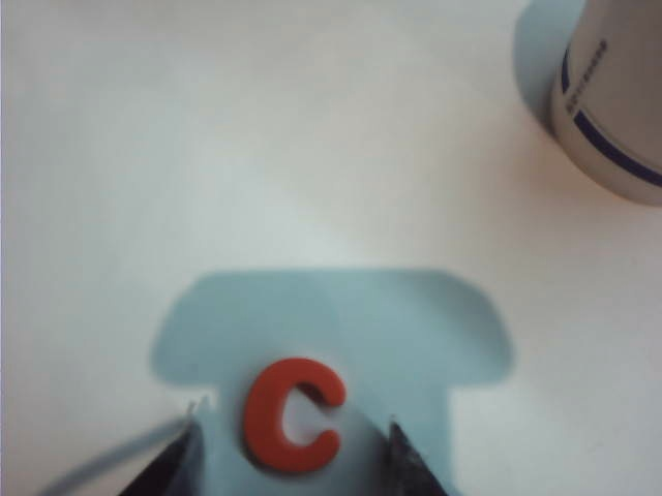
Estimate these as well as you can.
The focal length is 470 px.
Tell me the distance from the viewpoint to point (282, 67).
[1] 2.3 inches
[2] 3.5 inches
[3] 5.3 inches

[3]

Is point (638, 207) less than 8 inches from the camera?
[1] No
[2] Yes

[2]

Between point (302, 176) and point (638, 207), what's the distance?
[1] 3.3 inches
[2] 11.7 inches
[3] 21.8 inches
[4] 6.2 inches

[1]

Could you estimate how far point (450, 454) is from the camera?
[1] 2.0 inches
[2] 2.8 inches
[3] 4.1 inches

[3]

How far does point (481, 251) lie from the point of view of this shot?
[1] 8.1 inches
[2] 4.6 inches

[2]

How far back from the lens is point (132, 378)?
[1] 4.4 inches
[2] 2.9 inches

[1]

